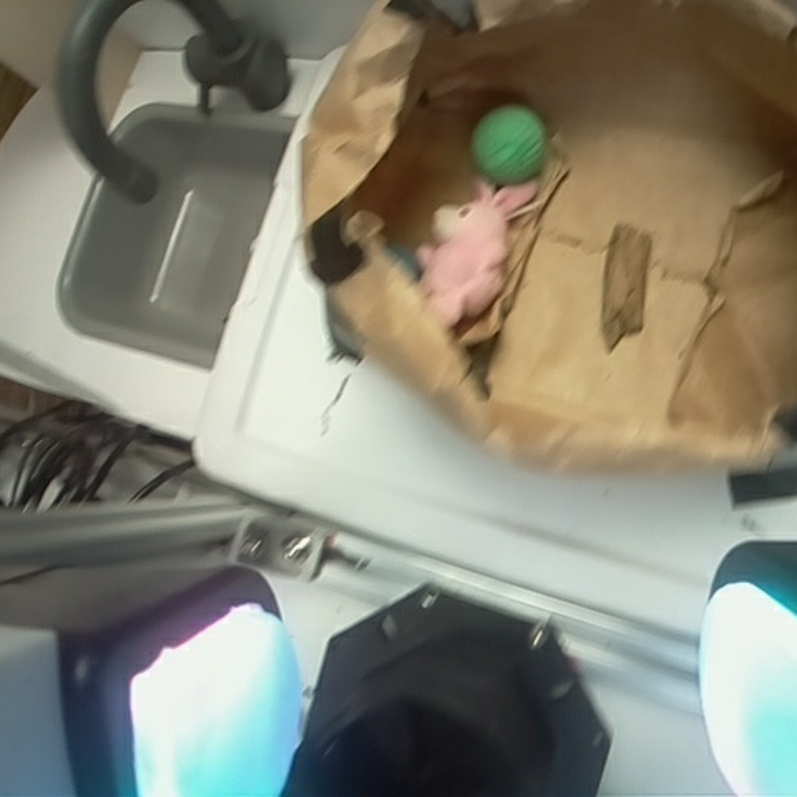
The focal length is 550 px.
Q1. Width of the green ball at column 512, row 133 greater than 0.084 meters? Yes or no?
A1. no

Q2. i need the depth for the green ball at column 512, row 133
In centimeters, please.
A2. roughly 27.8 centimeters

